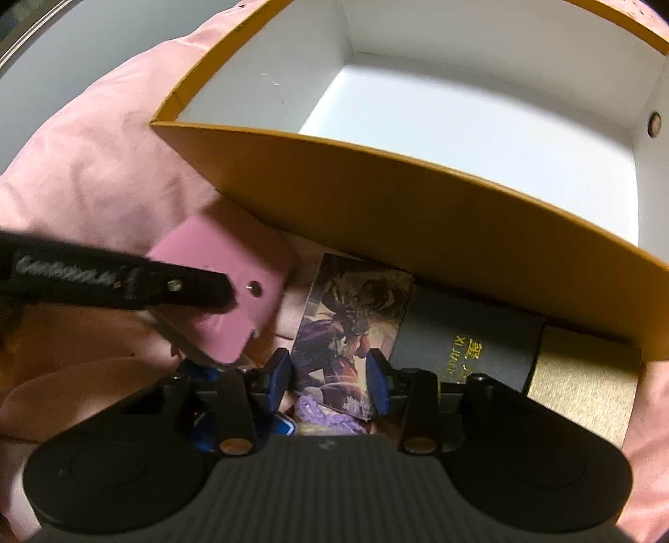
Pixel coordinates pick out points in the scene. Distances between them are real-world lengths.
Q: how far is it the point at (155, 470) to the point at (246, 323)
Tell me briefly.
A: Somewhere around 109 millimetres.
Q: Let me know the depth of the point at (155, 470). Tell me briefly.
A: About 44 millimetres.
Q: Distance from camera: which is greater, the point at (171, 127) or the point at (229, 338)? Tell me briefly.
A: The more distant is the point at (229, 338).
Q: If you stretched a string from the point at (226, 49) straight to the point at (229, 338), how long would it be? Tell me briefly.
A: I get 161 millimetres.
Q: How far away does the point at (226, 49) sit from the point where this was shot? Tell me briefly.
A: About 136 millimetres from the camera.
